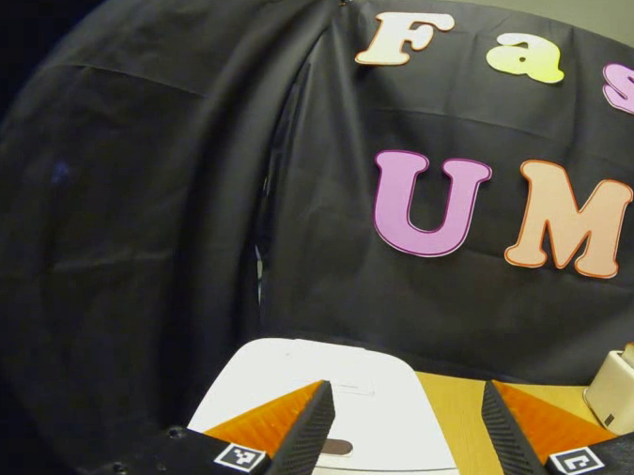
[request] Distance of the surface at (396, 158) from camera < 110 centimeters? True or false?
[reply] True.
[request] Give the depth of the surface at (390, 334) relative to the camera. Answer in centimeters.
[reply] Around 72.9 centimeters.
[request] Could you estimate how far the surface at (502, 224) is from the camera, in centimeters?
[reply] Roughly 59.0 centimeters.
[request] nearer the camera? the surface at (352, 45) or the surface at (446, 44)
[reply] The surface at (446, 44).
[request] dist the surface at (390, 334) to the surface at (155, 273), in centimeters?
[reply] Roughly 58.9 centimeters in a straight line.
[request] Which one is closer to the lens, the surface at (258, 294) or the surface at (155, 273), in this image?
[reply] The surface at (155, 273) is in front.
